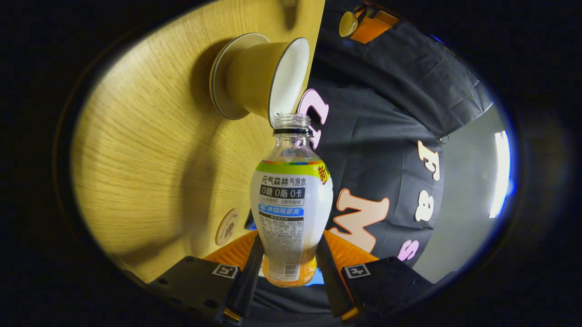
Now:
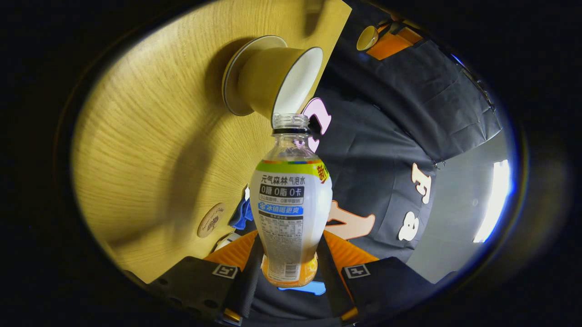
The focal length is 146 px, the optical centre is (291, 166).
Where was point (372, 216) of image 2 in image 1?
[386, 199]
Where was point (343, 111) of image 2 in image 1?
[339, 98]
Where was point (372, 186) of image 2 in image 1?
[381, 169]
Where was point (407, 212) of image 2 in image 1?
[420, 191]
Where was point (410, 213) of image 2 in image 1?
[423, 192]
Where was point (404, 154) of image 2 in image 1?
[407, 133]
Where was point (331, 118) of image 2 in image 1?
[328, 107]
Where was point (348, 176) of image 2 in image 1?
[355, 162]
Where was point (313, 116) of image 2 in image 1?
[311, 107]
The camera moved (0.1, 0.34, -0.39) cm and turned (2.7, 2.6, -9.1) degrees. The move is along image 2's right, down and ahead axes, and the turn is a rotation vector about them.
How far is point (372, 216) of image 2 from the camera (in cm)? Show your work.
In image 1: (386, 199)
Lens distortion: too large to triangulate
Depth by eye ≈ 68.5 cm
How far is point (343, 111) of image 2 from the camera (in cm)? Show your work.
In image 1: (339, 98)
Lens distortion: too large to triangulate
Depth by eye ≈ 75.1 cm
